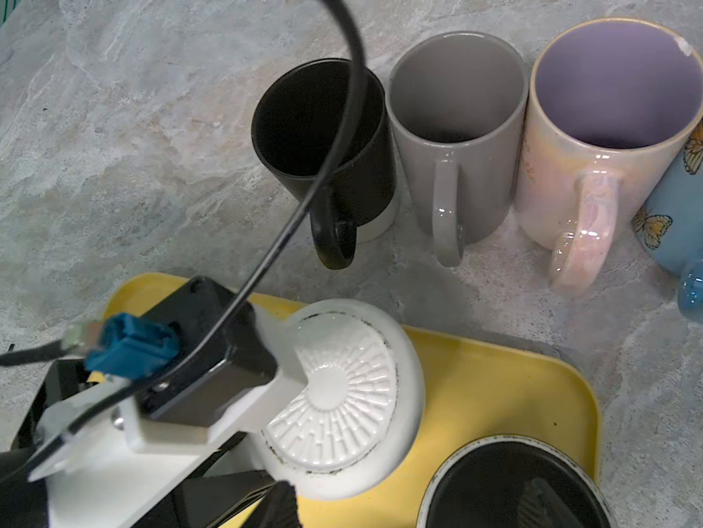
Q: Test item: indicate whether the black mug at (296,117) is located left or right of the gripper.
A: Left, that's it.
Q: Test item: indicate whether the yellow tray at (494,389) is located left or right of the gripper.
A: Right, that's it.
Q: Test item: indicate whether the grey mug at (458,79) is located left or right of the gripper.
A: Right, that's it.
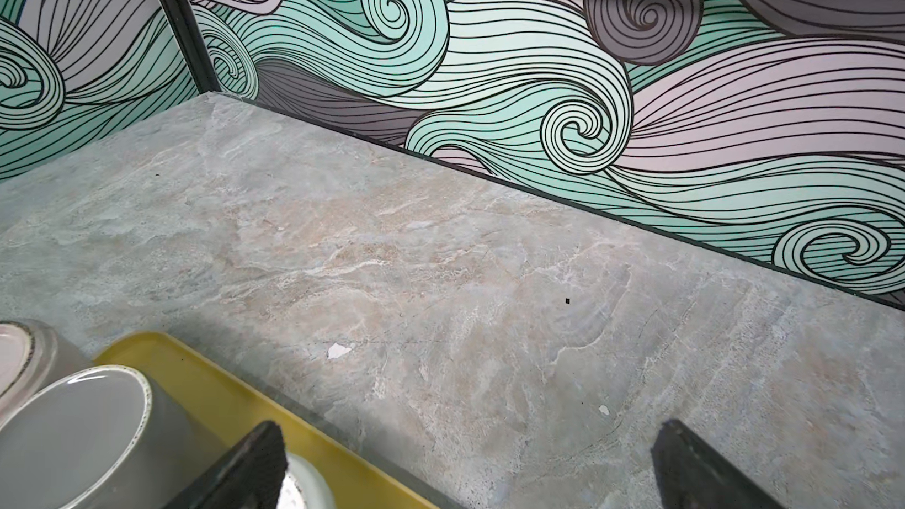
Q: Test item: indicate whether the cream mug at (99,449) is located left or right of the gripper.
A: Left, that's it.
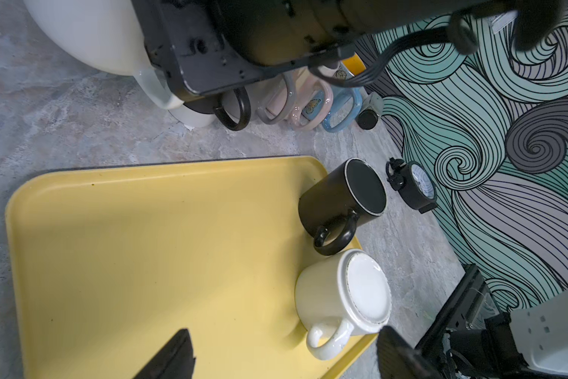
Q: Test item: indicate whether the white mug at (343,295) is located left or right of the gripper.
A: Right, that's it.
